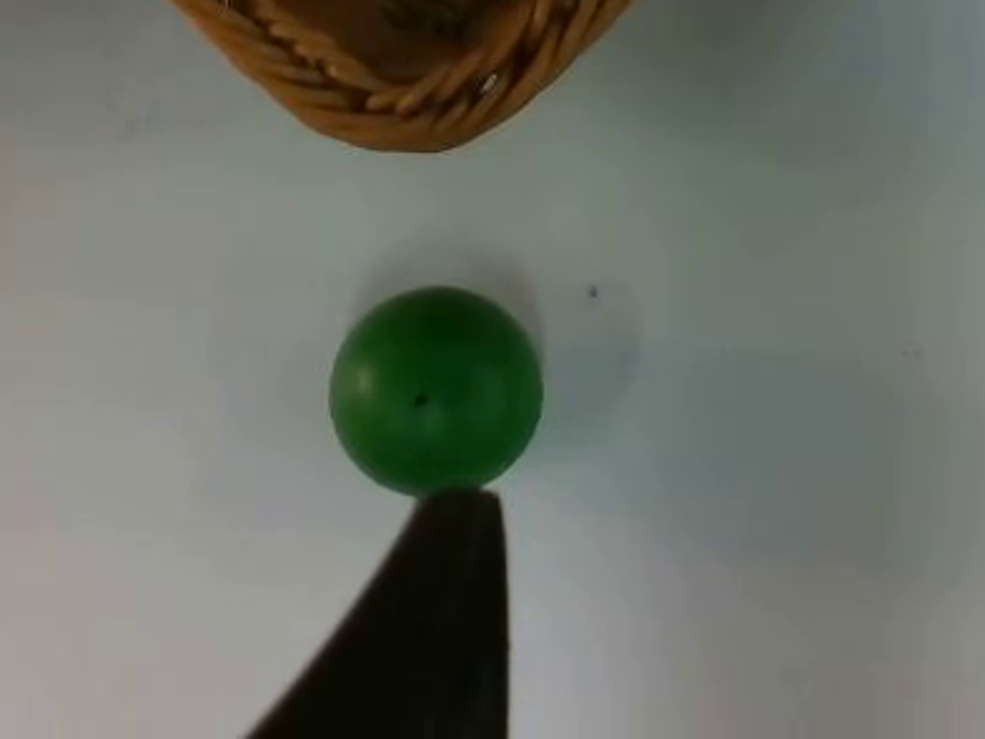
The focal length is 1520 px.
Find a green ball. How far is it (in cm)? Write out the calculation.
Position in the image: (432, 392)
Edges: (328, 405), (542, 376)
Size in the image = √((542 - 328)² + (405 - 376)²) = 216 px
Real size ≈ 4.3 cm
Depth = focal length · real size / size in the image = 1520 · 4.3 / 216 = 30.3 cm
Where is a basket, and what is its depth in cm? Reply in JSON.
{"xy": [404, 101], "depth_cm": 27.7}
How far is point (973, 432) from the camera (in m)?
0.335
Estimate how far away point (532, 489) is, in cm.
33.6
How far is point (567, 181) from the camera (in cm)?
34.4
